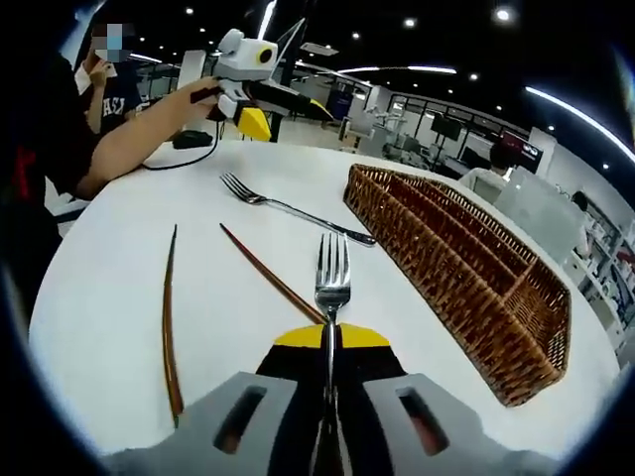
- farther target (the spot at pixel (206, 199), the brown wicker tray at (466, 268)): the spot at pixel (206, 199)
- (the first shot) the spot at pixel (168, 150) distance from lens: 33.4 centimetres
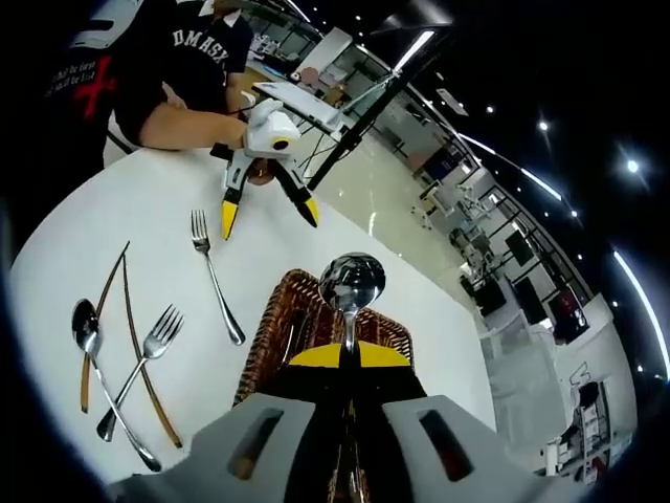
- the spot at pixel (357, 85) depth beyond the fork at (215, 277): 448.8 centimetres
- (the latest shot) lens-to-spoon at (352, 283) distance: 13.2 centimetres
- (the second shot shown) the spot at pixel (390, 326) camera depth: 36.8 centimetres
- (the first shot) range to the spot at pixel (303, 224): 22.4 centimetres
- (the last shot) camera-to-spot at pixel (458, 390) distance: 43.8 centimetres
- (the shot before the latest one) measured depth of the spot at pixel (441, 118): 321.2 centimetres
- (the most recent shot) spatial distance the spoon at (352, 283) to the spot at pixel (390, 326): 27.7 centimetres
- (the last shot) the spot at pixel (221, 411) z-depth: 15.6 centimetres
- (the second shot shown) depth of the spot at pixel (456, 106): 410.2 centimetres
